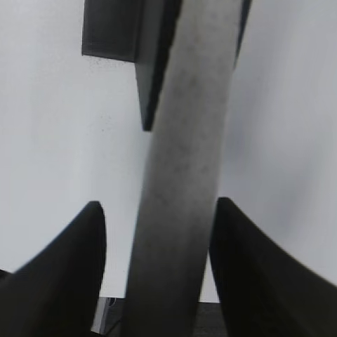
Pointing the fingers straight at the knife handle located at [183, 161] calls for a shift of 0.5 centimeters to the right and 3.9 centimeters up.
